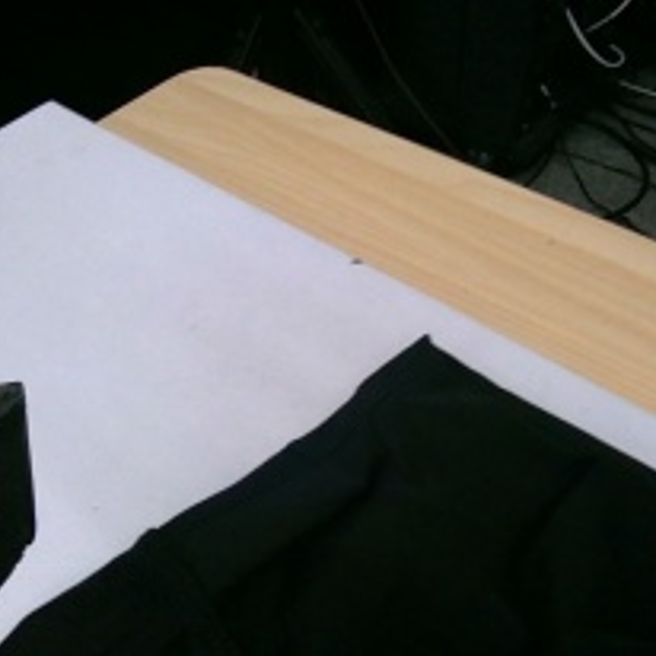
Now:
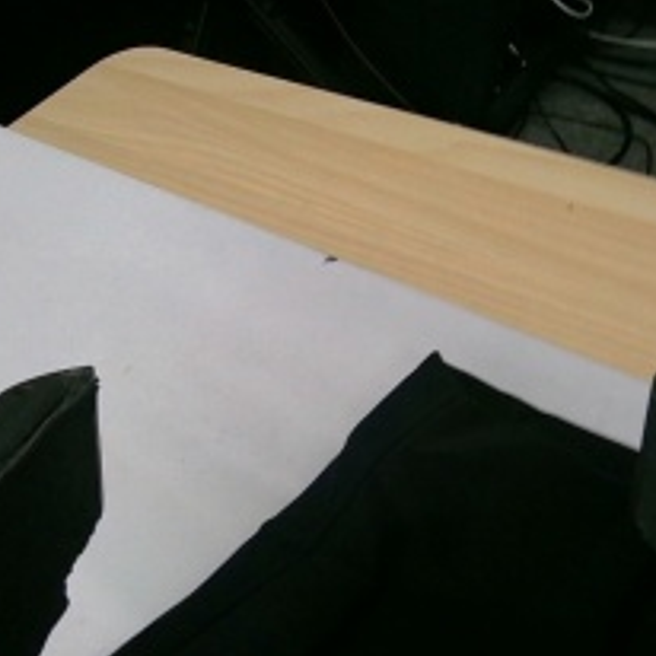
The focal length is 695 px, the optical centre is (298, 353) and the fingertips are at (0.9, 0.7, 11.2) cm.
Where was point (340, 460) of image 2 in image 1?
[349, 404]
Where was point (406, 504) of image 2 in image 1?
[393, 436]
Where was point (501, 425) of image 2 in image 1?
[467, 390]
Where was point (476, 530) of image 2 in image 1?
[440, 459]
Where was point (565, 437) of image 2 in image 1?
[511, 404]
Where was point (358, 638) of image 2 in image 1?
[350, 521]
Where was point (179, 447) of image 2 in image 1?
[231, 387]
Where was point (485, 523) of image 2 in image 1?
[447, 455]
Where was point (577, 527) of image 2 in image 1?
[512, 465]
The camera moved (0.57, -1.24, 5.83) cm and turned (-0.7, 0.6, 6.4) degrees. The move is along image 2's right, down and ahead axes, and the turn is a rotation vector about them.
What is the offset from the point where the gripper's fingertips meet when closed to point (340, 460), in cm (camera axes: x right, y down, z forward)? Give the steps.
Same point in image 1: (349, 404)
Lens distortion: small
Corrected for the turn = (349, 404) rotated by (0.7, -0.6, -6.4) degrees = (347, 390)
Disparity in y = 390 - 460 = -70 px
Pixels from centre = 390 - 353 = 37 px
Depth = (focal length * move down - pixels from centre * move ahead) / disparity = (695 * (-1.24) - 37 * 5.83) / (-70) = (-861.8 - 215.71) / (-70) = -1077.51 / (-70) = 15.4 cm
Right of the camera = (x - centre x) * depth / focal length = (340 - 298) * 15.4 / 695 = 0.9 cm
Down from the camera = (y - centre y) * depth / focal length = (460 - 353) * 15.4 / 695 = 2.4 cm
From the fingertips = (right, down, depth) - fingertips = (0.9, 2.4, 15.4) - (0.9, 0.7, 11.2) = (0.0, 1.7, 4.2) cm
If I closed now, would that point be between the fingertips? no
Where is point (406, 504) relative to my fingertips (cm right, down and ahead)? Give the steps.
Same point in image 1: (393, 436)
Lens distortion: small
Corrected for the turn = (393, 436) rotated by (0.7, -0.6, -6.4) degrees = (394, 417)
Disparity in y = 417 - 504 = -87 px
Pixels from centre = 417 - 353 = 64 px
Depth = (focal length * move down - pixels from centre * move ahead) / disparity = (695 * (-1.24) - 64 * 5.83) / (-87) = (-861.8 - 373.12) / (-87) = -1234.92 / (-87) = 14.2 cm
Right of the camera = (x - centre x) * depth / focal length = (406 - 298) * 14.2 / 695 = 2.2 cm
Down from the camera = (y - centre y) * depth / focal length = (504 - 353) * 14.2 / 695 = 3.1 cm
From the fingertips = (right, down, depth) - fingertips = (2.2, 3.1, 14.2) - (0.9, 0.7, 11.2) = (1.3, 2.4, 3.0) cm
If I closed now, would that point be between the fingertips? no
